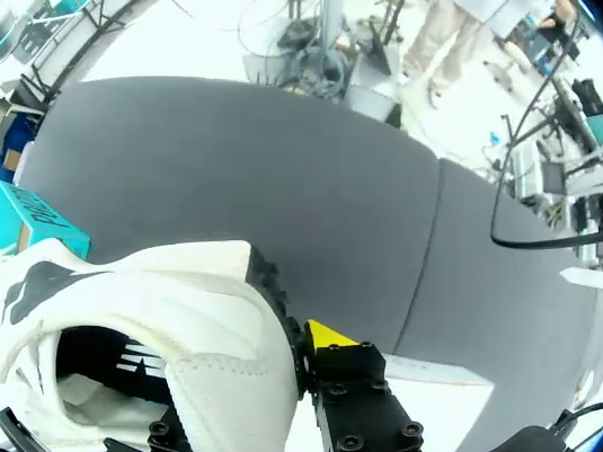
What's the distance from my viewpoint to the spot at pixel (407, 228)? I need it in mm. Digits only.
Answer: 365
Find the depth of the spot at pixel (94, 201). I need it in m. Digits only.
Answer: 0.352
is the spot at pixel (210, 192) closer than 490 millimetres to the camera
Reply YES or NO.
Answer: YES.
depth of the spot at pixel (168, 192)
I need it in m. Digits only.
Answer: 0.360
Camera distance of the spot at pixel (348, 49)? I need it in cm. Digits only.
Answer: 99.5
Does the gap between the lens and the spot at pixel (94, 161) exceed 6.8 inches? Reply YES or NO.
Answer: YES.
